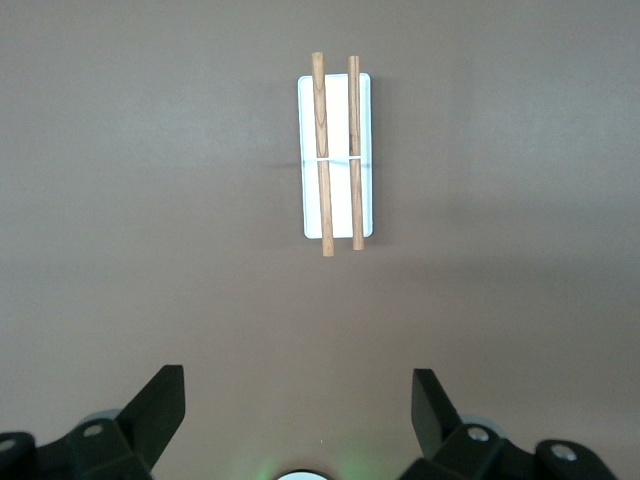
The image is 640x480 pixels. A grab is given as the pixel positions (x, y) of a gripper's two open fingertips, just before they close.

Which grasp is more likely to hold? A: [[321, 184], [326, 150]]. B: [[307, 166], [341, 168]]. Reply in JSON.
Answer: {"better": "B", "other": "too_narrow"}

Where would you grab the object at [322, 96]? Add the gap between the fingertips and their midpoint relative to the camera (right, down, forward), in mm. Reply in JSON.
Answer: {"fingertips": [[309, 160], [338, 158]], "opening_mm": 36, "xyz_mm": [1, -107, 491]}

